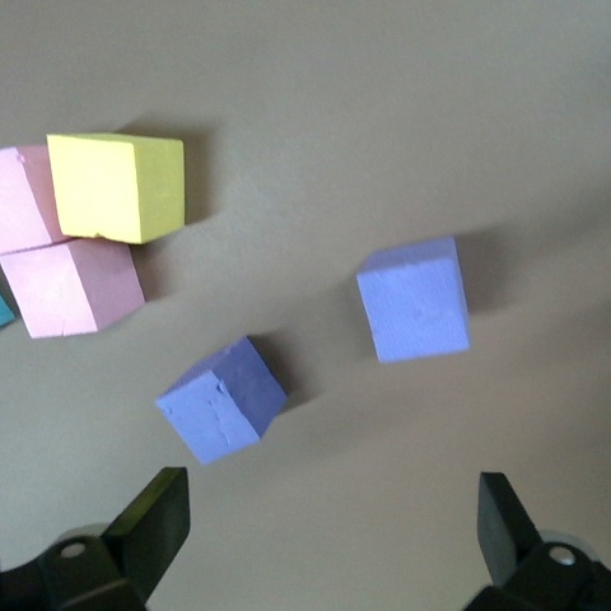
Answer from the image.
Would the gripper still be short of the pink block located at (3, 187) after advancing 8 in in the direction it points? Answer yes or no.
No.
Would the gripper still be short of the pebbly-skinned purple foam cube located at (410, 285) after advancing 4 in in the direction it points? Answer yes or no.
Yes.
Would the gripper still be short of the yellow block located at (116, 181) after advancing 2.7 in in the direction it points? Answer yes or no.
Yes.
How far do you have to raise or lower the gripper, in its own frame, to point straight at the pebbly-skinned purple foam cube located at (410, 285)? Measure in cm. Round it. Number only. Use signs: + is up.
7
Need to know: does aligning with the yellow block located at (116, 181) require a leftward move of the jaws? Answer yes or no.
Yes.
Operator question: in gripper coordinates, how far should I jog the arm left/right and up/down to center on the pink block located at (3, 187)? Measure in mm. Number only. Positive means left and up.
(229, 129)
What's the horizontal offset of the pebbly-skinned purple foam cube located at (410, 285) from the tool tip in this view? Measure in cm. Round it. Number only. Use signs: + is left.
-4
